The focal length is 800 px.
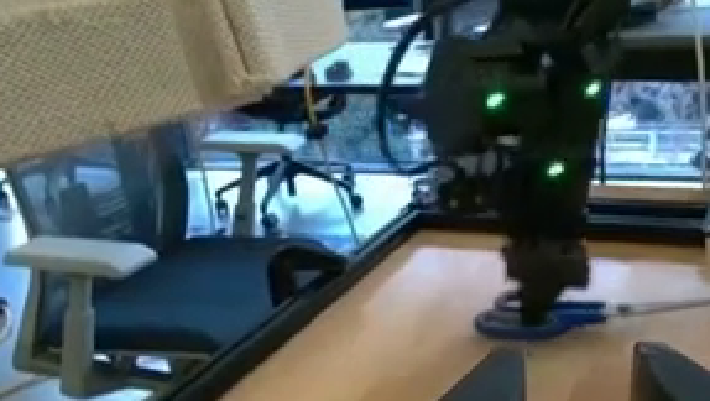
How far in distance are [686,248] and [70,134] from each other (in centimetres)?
70.4

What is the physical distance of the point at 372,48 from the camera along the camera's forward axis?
274.8 centimetres

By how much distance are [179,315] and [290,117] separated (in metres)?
1.043

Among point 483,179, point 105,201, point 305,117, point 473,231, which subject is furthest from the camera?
point 305,117

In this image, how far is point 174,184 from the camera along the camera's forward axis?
2.249m

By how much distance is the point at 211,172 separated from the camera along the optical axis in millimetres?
2462

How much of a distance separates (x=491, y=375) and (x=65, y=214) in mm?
1898

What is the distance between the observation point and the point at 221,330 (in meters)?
1.601

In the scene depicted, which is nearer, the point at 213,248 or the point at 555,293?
the point at 555,293

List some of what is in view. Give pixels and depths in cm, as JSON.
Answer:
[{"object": "scissors", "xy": [557, 323], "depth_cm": 60.2}]

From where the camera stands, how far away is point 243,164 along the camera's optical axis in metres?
2.180

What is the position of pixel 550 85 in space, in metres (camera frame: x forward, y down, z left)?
(0.517, -0.076, -0.129)

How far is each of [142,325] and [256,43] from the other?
1632 mm

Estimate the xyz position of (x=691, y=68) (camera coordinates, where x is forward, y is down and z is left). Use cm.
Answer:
(103.6, -18.1, -45.6)

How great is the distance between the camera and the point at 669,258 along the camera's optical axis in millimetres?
713

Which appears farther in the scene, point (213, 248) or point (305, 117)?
point (305, 117)

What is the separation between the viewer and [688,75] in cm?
104.1

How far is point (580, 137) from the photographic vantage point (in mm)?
538
